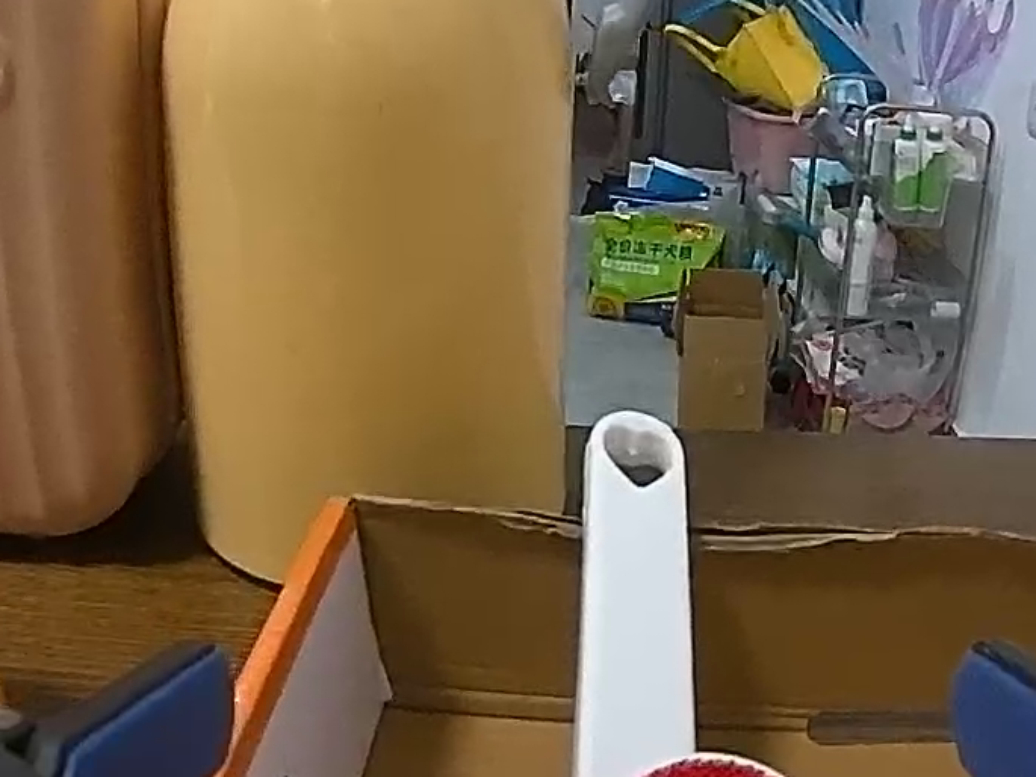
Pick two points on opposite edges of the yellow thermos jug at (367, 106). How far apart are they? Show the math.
Actual size ≈ 13.1 cm
Endpoints: (165, 86), (569, 126)
Apparent size = √((569 - 165)² + (126 - 86)²) = 406 px
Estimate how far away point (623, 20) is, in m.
0.360
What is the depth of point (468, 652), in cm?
31.3
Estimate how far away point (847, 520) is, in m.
0.433
